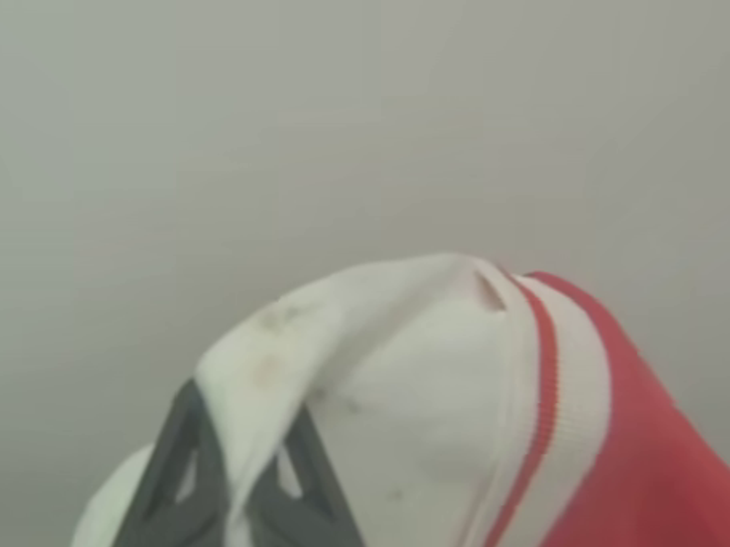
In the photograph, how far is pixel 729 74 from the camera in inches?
13.04

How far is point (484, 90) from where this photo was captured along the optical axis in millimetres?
324

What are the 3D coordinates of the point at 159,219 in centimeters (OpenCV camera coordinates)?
(-8.9, -2.3, 33.3)

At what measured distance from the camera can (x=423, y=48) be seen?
31.4 cm

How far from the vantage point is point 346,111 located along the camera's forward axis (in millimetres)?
321

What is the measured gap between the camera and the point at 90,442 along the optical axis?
382 mm

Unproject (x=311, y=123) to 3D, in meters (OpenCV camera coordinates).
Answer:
(-0.023, -0.060, 0.322)

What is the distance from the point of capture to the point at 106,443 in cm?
38.3

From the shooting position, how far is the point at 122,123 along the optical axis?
314 millimetres

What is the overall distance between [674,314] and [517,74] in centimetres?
13.9

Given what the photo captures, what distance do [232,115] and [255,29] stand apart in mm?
34

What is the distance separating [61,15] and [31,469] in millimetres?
229

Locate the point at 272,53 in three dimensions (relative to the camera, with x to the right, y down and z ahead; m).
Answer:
(-0.037, -0.085, 0.309)

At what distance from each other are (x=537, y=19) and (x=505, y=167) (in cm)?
5.8

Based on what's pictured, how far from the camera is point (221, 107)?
12.40 inches

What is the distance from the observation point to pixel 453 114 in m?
0.326

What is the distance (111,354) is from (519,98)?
0.698 feet
